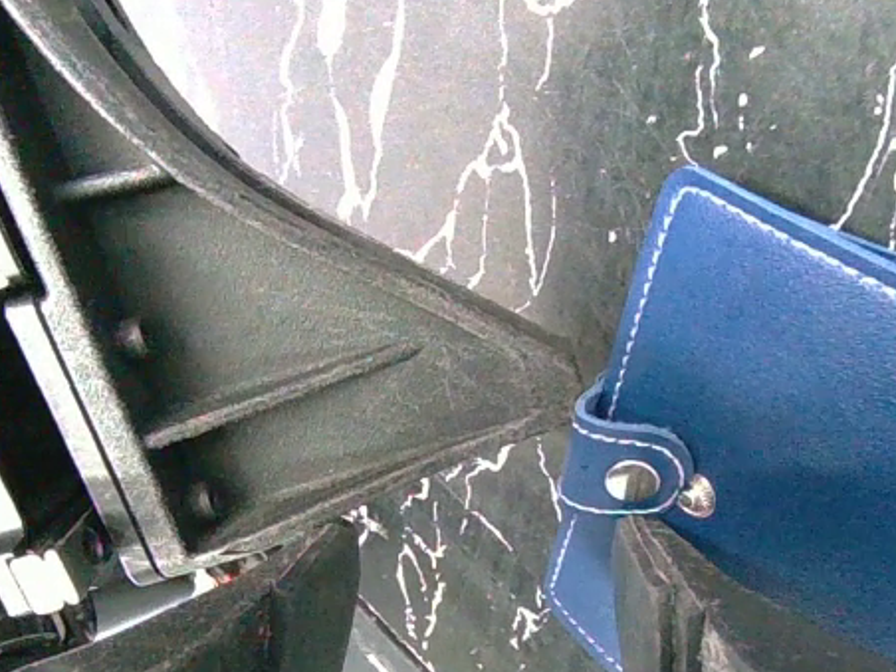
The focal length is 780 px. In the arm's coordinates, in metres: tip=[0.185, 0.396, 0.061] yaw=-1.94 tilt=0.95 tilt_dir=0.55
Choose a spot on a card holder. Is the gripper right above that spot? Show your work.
Card holder: pixel (857, 423)
Where the gripper would land: (569, 495)
Error right in the picture ≈ 0.058 m
Error up in the picture ≈ 0.032 m
Picture right, in the arm's axes = (cos(yaw), sin(yaw)) = (cos(-1.94), sin(-1.94)) = (-0.361, -0.933)
Picture up, in the arm's axes = (-sin(yaw), cos(yaw)) = (0.933, -0.361)
Move = error right × picture right + error up × picture up = 0.058 × (-0.361, -0.933) + 0.032 × (0.933, -0.361) = (0.009, -0.066) m
Target = tip + move = (0.185, 0.396) + (0.009, -0.066) = (0.194, 0.330) m
Distance to move = √(0.009² + (-0.066)²) = 0.067 m
Lined up (within 0.02 m)? 0.067 ≥ 0.02, so no
